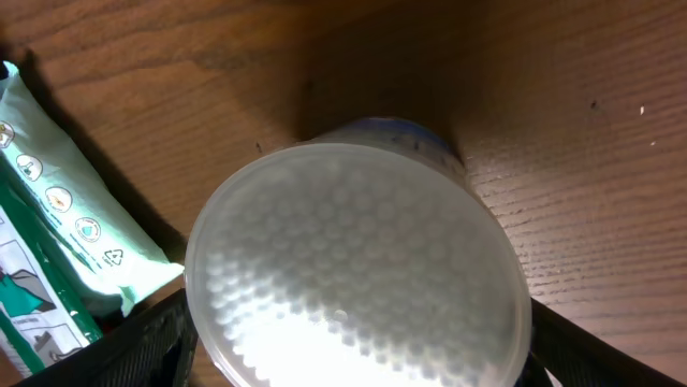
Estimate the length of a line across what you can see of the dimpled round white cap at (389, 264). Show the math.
Physical size ≈ 7.5 cm
Edges: (187, 264), (517, 264)
Size in pixels = 517 − 187 = 330 px
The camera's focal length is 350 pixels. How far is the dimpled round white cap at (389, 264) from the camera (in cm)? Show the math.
Distance = focal length × physical size ÷ size in pixels = 350 × 7.5 ÷ 330 = 8.0 cm
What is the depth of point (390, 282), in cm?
7.6
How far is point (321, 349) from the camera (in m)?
0.081
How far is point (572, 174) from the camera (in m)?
0.134
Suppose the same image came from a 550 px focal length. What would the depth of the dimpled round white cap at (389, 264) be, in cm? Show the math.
Distance = focal length × physical size ÷ size in pixels = 550 × 7.5 ÷ 330 = 12.5 cm
